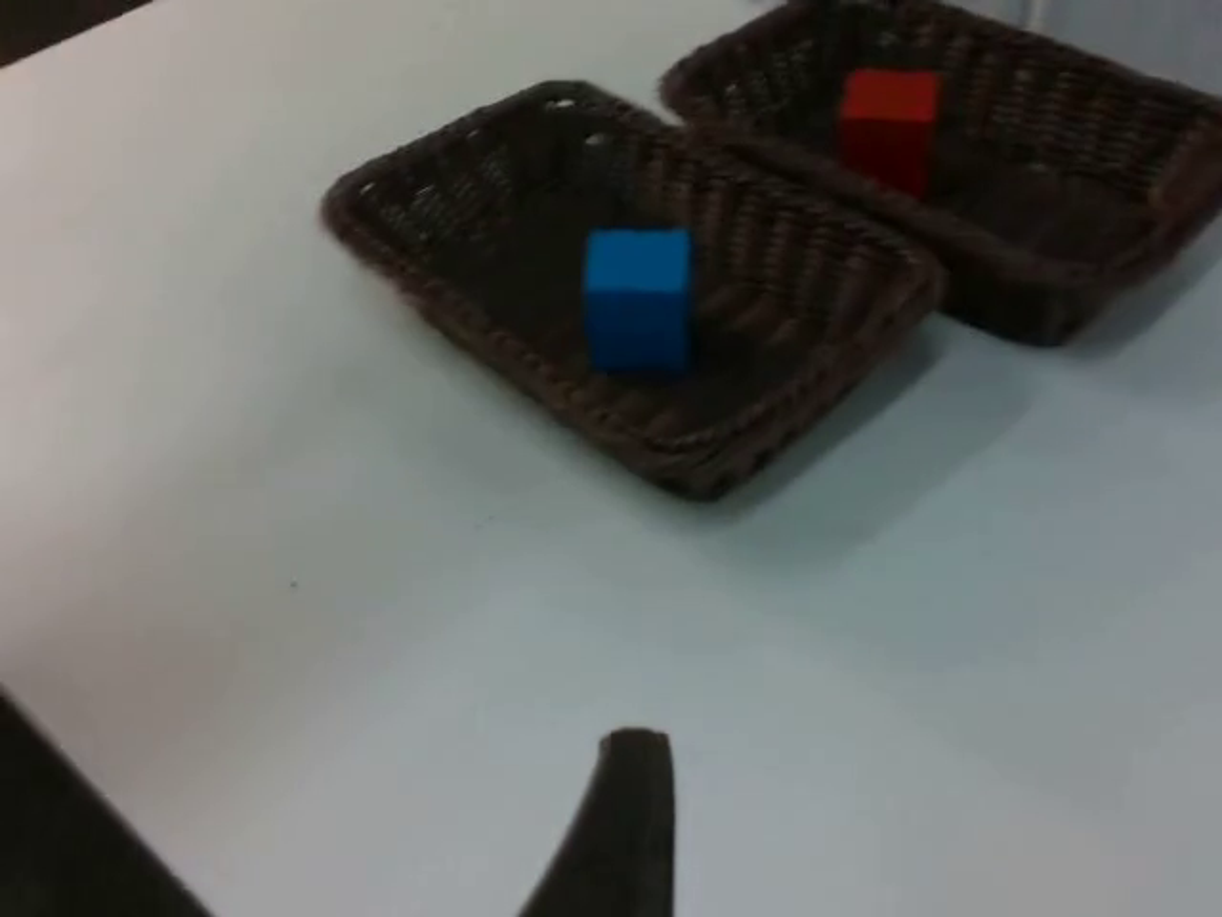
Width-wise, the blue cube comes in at 5 cm.
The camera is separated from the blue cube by 56 cm.
